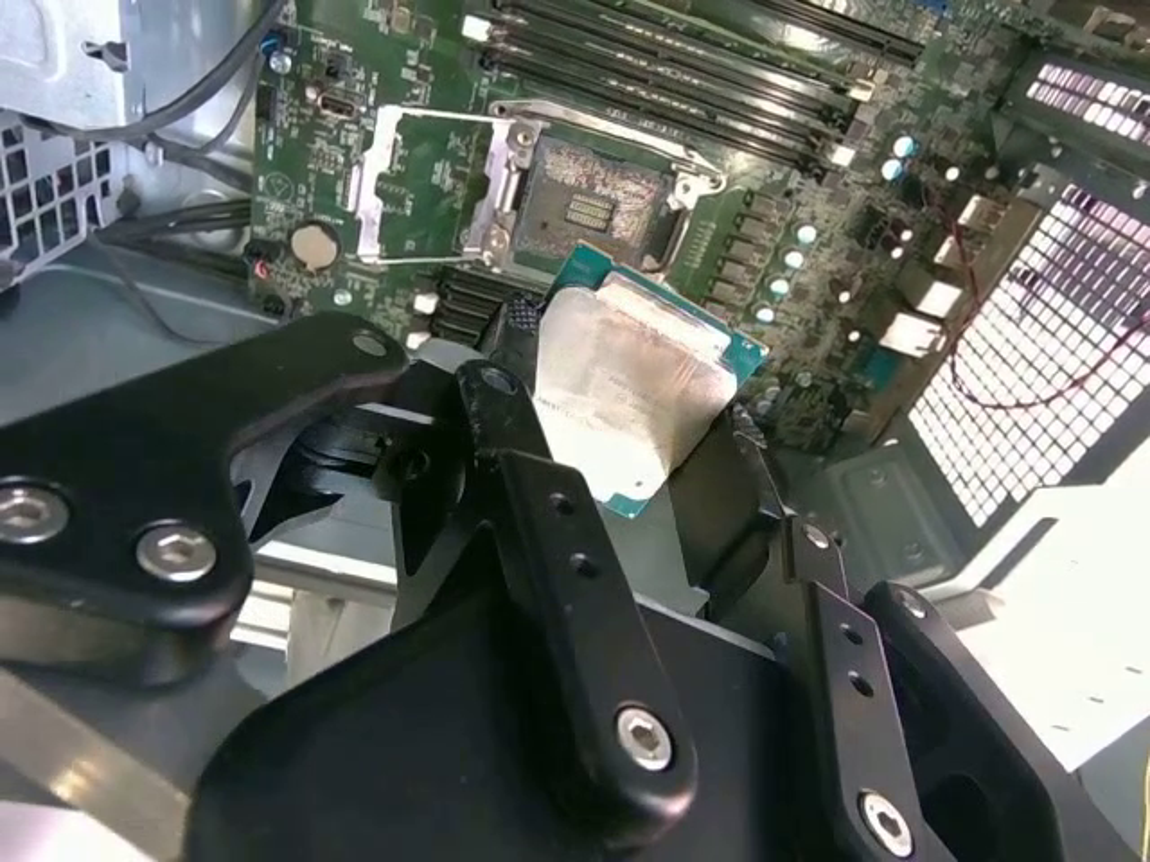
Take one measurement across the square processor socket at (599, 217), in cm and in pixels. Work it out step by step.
Actual span ≈ 6.4 cm
Edges: (523, 196), (665, 236)
Apparent span = √((665 − 523)² + (236 − 196)²) = 148 px
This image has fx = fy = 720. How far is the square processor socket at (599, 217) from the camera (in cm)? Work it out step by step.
Depth = focal length × actual span / apparent span = 720 × 6.4 / 148 = 31.1 cm
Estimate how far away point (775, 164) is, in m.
0.297
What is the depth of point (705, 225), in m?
0.312
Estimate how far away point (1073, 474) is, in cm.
22.0
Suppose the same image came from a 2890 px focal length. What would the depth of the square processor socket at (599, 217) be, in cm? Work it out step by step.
Depth = focal length × actual span / apparent span = 2890 × 6.4 / 148 = 125.0 cm
